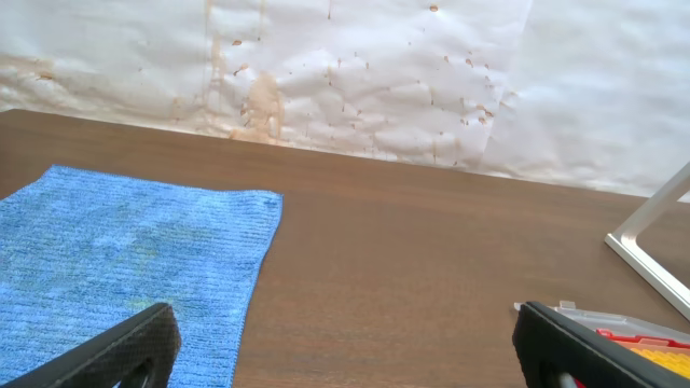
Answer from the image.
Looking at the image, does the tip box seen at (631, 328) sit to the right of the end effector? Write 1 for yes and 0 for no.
1
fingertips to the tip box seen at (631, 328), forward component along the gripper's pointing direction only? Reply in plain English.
The tip box seen at (631, 328) is 19.7 centimeters ahead.
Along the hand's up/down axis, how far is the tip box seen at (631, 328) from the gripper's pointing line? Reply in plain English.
19.8 centimeters down.
